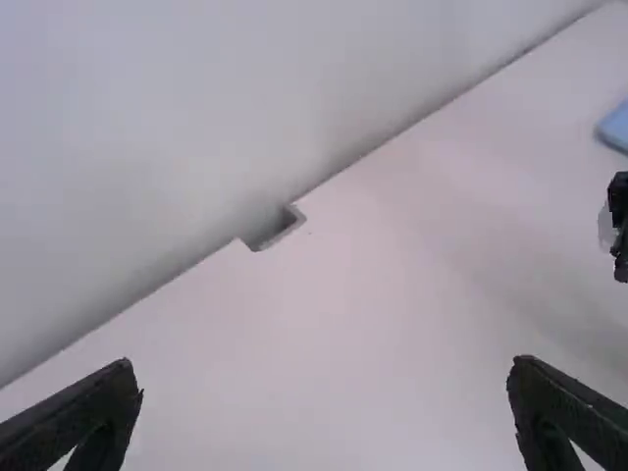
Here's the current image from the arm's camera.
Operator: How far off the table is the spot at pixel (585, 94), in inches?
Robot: It's 0.0 inches up.
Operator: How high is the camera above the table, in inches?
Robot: The camera is at 11.3 inches.
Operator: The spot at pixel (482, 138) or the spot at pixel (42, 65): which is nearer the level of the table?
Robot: The spot at pixel (482, 138) is lower.
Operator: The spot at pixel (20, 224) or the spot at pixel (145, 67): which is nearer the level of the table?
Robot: The spot at pixel (20, 224) is lower.
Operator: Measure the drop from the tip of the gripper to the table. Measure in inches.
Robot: I'd estimate 7.6 inches.
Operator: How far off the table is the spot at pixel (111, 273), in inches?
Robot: It's 0.9 inches up.
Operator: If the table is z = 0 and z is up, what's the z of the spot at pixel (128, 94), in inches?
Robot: Its height is 6.1 inches.
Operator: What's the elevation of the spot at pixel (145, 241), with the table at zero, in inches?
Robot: It's 1.3 inches up.
